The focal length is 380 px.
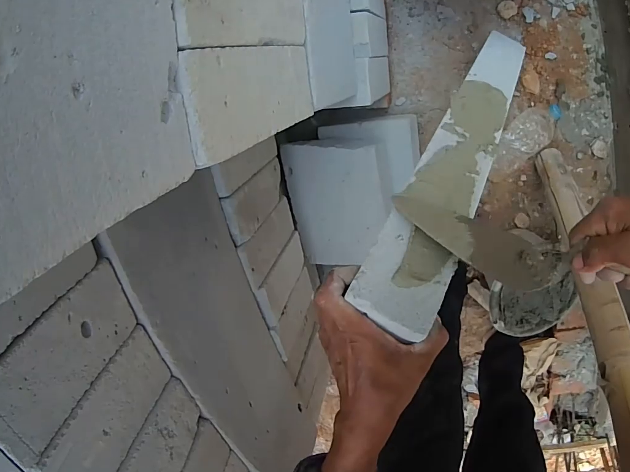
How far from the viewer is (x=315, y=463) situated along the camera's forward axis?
0.320 meters

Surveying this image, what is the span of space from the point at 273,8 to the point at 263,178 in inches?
13.46

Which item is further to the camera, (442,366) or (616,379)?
(442,366)

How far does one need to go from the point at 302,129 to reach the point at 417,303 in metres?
0.656

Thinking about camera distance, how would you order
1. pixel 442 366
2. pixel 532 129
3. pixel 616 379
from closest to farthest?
pixel 616 379 → pixel 442 366 → pixel 532 129

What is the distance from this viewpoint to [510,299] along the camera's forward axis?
75.6 cm

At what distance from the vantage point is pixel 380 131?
2.342 ft

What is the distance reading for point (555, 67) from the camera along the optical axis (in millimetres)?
618

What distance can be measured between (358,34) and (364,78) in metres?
0.070

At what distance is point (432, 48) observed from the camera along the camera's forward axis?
0.690m

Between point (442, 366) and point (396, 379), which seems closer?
point (396, 379)

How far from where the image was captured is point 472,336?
997mm

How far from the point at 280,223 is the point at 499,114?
0.398m

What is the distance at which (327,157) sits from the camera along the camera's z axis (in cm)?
70.7

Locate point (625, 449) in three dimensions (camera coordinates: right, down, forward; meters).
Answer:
(0.350, 0.282, 0.287)

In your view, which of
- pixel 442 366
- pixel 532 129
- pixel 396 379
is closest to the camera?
pixel 396 379

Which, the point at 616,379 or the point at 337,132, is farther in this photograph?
the point at 337,132

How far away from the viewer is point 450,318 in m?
0.732

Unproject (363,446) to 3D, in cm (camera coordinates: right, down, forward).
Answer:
(3.1, 18.2, 28.8)

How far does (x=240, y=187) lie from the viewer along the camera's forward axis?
1.722 ft

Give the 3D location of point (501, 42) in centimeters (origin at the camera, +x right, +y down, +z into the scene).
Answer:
(32.3, -34.8, 55.1)

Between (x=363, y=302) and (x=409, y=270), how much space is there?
0.049 metres

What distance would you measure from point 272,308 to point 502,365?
0.630 meters
